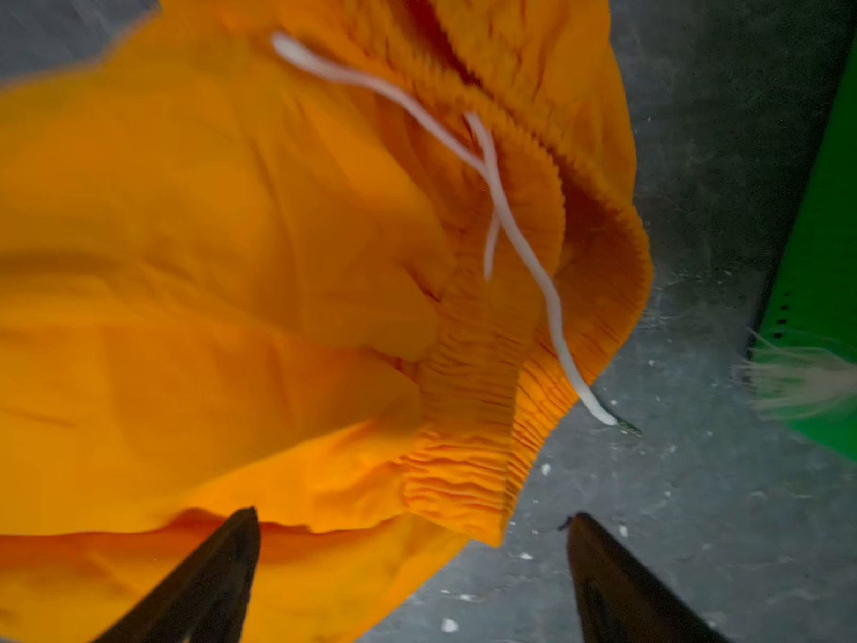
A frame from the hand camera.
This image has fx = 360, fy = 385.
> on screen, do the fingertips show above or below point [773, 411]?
Below
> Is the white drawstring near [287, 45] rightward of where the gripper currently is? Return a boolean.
False
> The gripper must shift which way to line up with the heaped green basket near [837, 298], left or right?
Right
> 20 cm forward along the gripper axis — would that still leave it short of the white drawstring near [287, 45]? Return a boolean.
False
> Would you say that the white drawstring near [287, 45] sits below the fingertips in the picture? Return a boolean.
False
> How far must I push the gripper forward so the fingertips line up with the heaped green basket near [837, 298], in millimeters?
Around 88 mm
